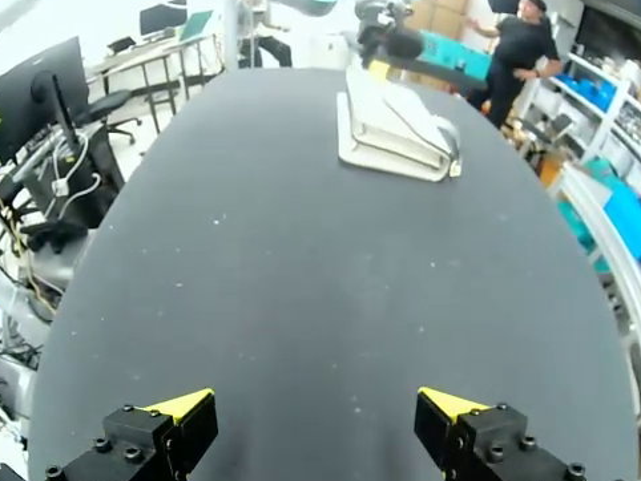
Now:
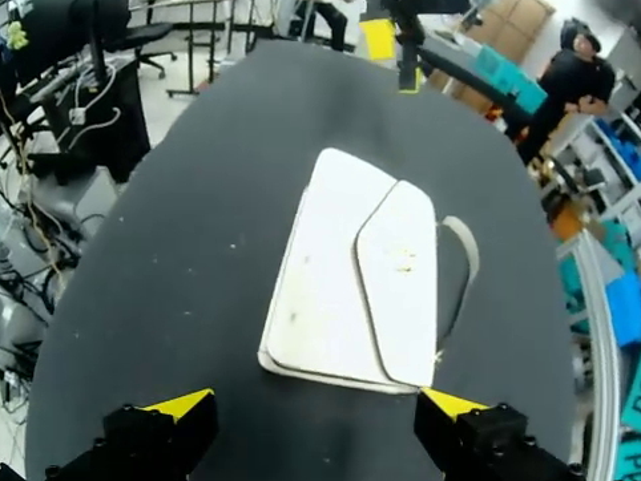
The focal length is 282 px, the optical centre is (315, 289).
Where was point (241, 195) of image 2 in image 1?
[219, 185]
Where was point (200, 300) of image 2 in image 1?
[192, 274]
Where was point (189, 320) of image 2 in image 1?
[183, 293]
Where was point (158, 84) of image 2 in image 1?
[131, 149]
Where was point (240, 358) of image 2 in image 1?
[239, 317]
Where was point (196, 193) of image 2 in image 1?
[177, 193]
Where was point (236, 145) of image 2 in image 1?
[207, 151]
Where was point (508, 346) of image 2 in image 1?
[523, 265]
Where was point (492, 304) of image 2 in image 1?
[492, 230]
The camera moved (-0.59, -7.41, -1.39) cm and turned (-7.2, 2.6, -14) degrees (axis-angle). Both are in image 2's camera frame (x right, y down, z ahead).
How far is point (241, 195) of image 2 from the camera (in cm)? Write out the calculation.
In image 1: (219, 185)
Lens distortion: too large to triangulate
Depth ≈ 27.1 cm
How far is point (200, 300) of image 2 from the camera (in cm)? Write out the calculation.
In image 1: (192, 274)
Lens distortion: too large to triangulate
Depth ≈ 22.1 cm
